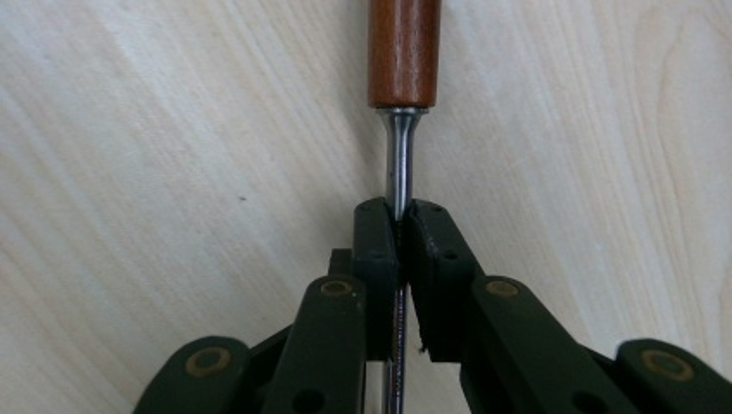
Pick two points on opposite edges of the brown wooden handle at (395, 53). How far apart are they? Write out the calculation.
Physical span ≈ 1.4 cm
Edges: (370, 53), (437, 53)
Apparent span = 437 - 370 = 67 px
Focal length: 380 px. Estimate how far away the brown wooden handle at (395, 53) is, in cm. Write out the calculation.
Depth = focal length · physical span / apparent span = 380 · 1.4 / 67 = 7.9 cm
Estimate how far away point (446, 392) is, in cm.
13.8
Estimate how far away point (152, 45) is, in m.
0.097
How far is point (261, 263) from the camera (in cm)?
11.5
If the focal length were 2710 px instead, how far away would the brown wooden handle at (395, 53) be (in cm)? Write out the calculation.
Depth = focal length · physical span / apparent span = 2710 · 1.4 / 67 = 56.6 cm
